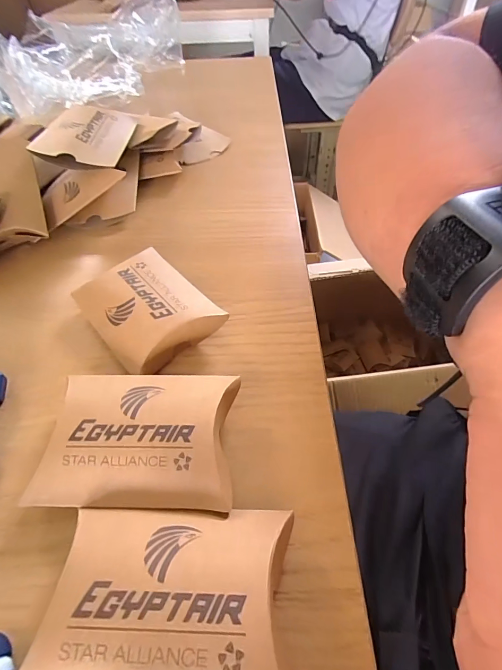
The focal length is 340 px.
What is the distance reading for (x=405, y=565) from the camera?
0.304 metres

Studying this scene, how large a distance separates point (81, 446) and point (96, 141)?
0.223 meters

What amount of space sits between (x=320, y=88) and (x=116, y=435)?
1.443 meters

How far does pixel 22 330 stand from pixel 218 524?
157 mm

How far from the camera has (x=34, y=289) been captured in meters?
0.215

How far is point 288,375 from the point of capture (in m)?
0.169

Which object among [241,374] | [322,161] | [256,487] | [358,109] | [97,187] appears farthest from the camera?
[322,161]

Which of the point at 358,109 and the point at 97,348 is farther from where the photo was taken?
the point at 358,109

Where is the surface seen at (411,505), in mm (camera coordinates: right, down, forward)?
(159, 168, 341)

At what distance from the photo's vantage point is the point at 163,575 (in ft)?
0.337

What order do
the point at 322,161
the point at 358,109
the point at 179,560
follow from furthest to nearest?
the point at 322,161 → the point at 358,109 → the point at 179,560

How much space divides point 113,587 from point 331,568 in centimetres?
7.1

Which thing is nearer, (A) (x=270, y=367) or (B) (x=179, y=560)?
(B) (x=179, y=560)

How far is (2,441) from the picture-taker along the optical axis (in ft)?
0.498

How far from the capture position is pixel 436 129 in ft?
0.445

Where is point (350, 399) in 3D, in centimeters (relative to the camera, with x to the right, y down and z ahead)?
(16.5, 10.7, 57.1)

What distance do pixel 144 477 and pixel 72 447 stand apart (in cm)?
3.0

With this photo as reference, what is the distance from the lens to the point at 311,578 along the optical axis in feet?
0.384

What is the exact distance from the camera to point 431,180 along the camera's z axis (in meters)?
0.125

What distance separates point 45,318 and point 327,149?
1504 mm

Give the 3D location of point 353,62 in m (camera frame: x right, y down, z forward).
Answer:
(0.347, -0.921, 1.164)

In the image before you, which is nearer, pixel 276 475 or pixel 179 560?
pixel 179 560

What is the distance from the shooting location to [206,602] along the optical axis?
3.79 inches
